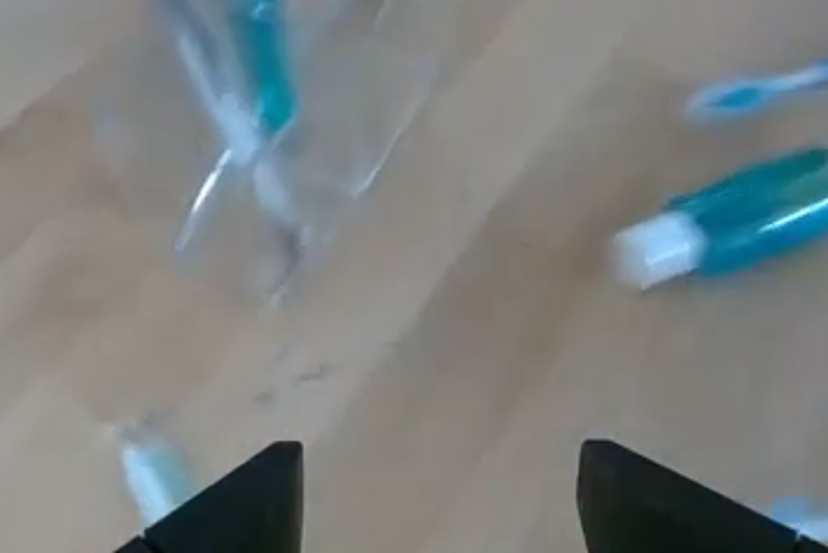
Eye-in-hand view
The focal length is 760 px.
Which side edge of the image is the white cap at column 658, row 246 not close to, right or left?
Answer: left
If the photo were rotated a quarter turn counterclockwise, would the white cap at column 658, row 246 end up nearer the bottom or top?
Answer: top
